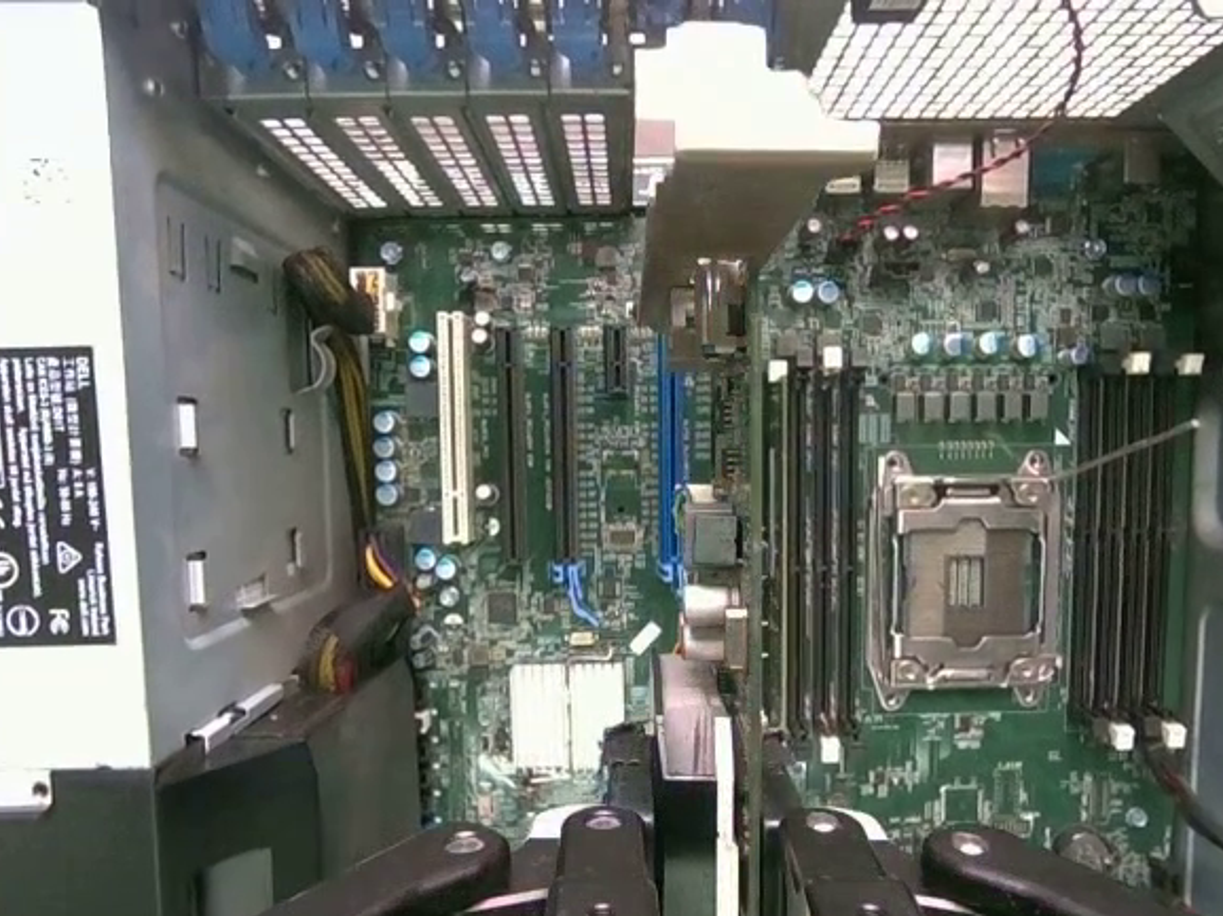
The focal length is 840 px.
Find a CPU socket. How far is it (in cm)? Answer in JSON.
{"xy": [961, 555], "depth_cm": 32.6}
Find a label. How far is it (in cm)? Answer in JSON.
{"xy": [41, 523], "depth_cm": 17.8}
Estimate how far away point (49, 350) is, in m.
0.175
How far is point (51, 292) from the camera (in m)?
0.175
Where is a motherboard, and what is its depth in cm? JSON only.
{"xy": [929, 434], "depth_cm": 32.4}
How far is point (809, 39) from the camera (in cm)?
21.5
